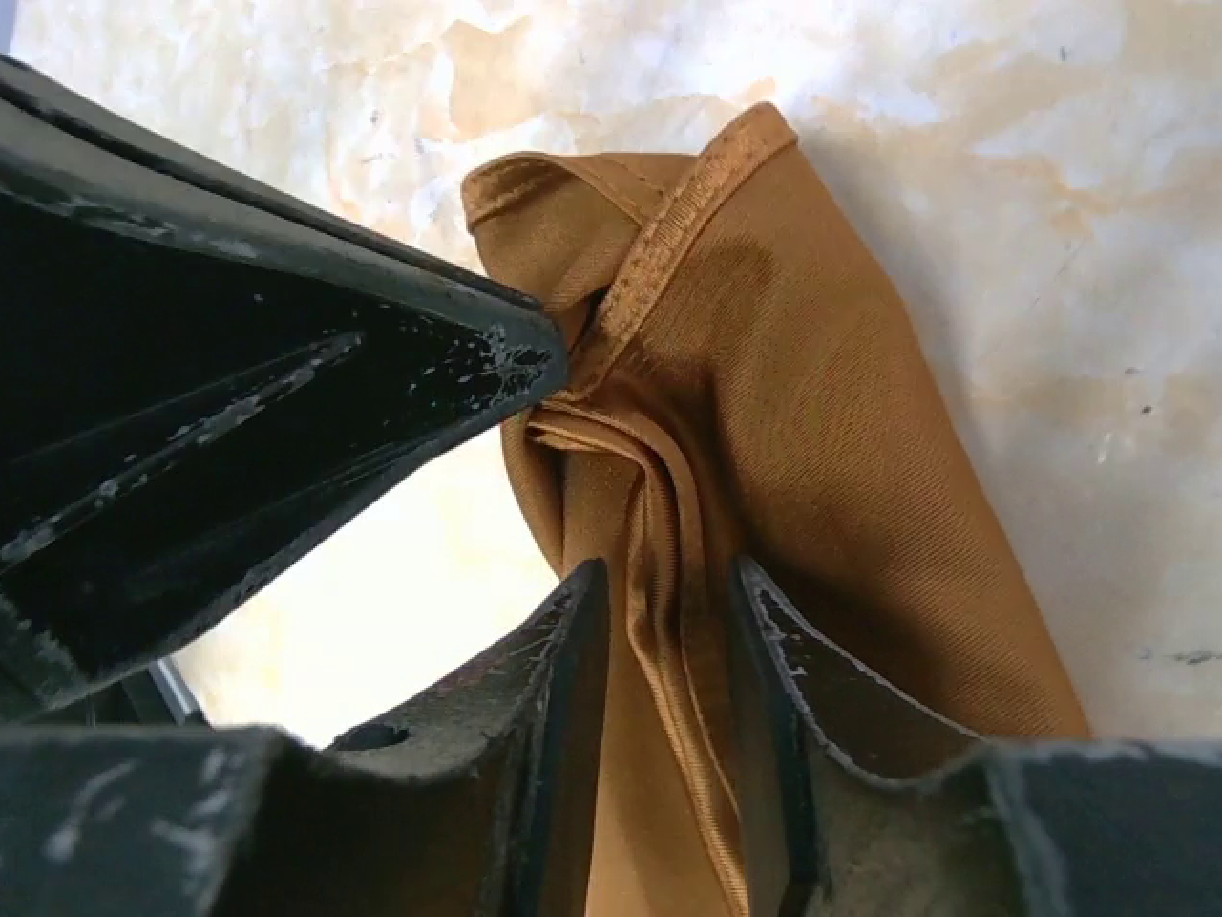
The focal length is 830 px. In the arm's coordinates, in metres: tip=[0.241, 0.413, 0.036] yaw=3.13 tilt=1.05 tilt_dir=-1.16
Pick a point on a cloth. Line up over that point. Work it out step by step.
Cloth: pixel (741, 430)
Spot straight below the gripper: (667, 577)
Gap right in the image ≈ 0.017 m
Gap up in the image ≈ 0.026 m
Image right, in the arm's axes = (cos(yaw), sin(yaw)) = (cos(3.13), sin(3.13)) = (-1.000, 0.012)
Image up, in the arm's axes = (-sin(yaw), cos(yaw)) = (-0.012, -1.000)
Move = gap right × image right + gap up × image up = 0.017 × (-1.000, 0.012) + 0.026 × (-0.012, -1.000) = (-0.017, -0.026) m
New position = tip + move = (0.241, 0.413) + (-0.017, -0.026) = (0.224, 0.387) m
Length of the move = √((-0.017)² + (-0.026)²) = 0.031 m
Lined up to begin with (within 0.02 m)? 0.031 ≥ 0.02, so no
